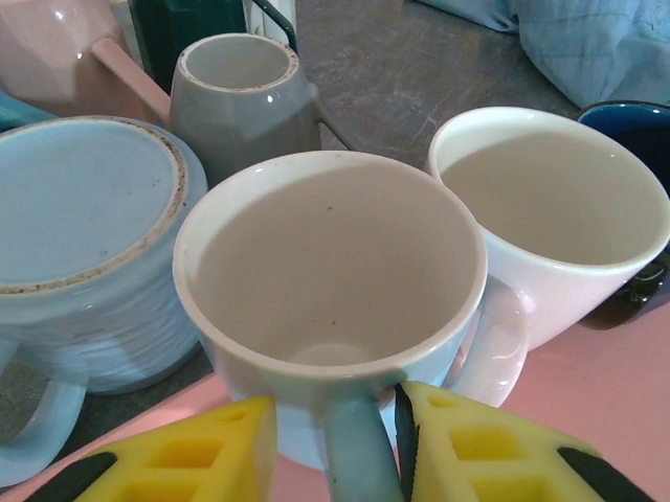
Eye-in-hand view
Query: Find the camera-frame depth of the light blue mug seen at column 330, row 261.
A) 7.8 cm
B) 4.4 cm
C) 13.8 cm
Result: C)
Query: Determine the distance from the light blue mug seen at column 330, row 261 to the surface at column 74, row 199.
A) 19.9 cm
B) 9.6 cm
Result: B)
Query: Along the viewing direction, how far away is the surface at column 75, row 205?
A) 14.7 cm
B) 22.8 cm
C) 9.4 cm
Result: A)
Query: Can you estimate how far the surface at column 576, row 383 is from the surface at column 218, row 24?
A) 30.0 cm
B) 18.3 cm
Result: A)
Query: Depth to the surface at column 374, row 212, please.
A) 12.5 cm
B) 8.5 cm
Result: A)
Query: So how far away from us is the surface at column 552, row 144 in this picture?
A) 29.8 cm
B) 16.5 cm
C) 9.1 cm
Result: B)
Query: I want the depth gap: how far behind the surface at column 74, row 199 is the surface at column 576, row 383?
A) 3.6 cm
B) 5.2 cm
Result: B)
